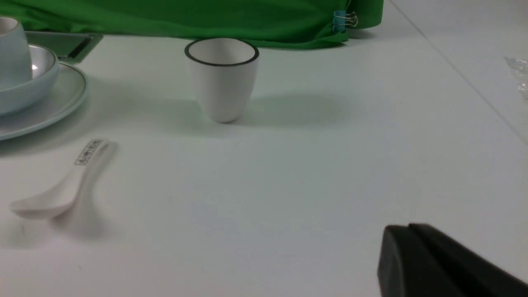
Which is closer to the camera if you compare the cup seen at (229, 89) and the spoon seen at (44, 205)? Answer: The spoon is the nearer one.
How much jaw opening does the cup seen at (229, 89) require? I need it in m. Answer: 0.069 meters
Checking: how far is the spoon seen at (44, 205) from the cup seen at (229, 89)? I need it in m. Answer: They're about 0.196 meters apart.
